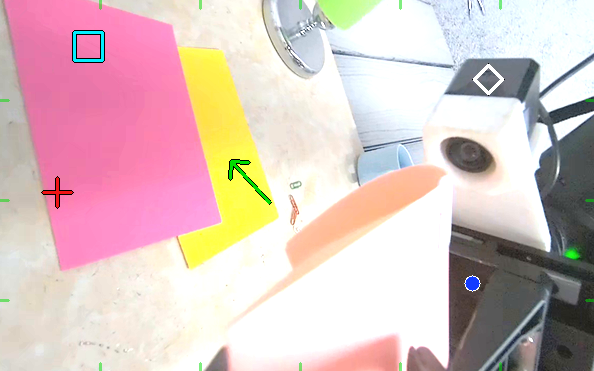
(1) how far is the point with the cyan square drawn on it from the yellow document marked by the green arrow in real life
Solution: Around 170 millimeters.
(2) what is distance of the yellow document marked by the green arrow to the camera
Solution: Around 403 millimeters.
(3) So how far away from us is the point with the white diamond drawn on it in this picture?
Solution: Around 116 millimeters.
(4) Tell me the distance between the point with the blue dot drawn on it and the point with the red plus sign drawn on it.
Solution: Around 269 millimeters.
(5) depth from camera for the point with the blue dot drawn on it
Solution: Around 158 millimeters.
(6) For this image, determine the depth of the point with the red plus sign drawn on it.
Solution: Around 257 millimeters.
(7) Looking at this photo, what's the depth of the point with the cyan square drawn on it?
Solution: Around 295 millimeters.
